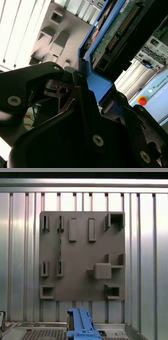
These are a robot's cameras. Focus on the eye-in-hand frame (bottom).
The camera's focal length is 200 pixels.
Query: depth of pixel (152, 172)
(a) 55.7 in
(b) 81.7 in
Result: a
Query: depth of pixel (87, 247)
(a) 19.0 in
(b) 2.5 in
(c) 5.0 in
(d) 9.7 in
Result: a
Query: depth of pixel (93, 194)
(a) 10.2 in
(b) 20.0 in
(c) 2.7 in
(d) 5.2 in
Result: b
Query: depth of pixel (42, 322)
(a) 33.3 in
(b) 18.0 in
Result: b
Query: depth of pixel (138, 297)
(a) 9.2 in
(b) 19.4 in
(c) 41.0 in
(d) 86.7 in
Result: b
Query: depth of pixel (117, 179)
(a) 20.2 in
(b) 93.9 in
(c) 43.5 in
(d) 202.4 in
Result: a
